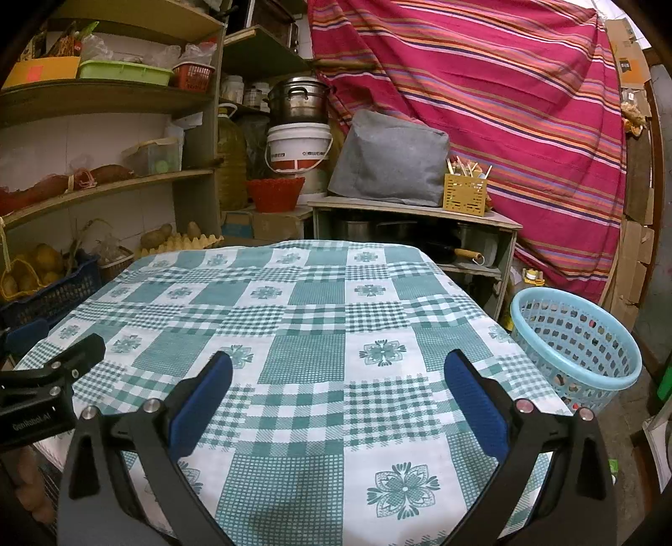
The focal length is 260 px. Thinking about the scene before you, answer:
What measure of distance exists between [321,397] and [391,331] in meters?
0.126

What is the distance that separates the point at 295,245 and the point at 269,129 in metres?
0.785

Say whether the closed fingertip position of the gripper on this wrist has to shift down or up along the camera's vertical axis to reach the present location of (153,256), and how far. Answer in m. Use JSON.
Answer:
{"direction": "up", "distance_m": 0.086}

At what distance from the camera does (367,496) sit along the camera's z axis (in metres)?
0.118

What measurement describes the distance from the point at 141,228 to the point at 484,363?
110.9cm

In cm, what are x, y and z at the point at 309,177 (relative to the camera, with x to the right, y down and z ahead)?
(-12.1, -43.3, 107.4)

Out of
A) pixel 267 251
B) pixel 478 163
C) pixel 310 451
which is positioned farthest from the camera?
pixel 478 163

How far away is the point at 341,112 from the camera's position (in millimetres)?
1129

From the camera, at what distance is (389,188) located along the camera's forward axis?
925 mm

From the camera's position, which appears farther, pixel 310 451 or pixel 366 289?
pixel 366 289

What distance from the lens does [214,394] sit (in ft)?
0.285

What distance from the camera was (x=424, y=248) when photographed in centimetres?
92.7

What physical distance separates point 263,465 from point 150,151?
0.866 m

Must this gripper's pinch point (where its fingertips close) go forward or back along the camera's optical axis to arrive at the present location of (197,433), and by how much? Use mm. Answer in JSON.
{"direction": "back", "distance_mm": 61}

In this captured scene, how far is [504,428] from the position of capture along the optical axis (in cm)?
5.6

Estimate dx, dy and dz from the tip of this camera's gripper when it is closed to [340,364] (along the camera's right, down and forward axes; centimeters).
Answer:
(0.3, 5.1, 11.5)

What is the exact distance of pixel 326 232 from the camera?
39.87 inches

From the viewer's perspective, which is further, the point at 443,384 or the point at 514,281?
the point at 514,281

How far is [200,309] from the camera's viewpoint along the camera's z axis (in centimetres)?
33.8

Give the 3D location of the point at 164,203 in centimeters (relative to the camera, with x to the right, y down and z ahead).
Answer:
(-72.7, -30.4, 87.9)

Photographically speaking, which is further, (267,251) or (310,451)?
(267,251)

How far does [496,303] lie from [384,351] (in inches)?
31.89

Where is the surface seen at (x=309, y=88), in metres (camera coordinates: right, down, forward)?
(-0.120, -0.808, 0.901)

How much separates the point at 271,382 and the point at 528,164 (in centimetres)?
133.0

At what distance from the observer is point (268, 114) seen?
1131mm

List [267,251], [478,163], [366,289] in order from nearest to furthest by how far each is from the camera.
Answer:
[366,289], [267,251], [478,163]

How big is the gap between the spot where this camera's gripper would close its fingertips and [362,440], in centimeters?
9.2
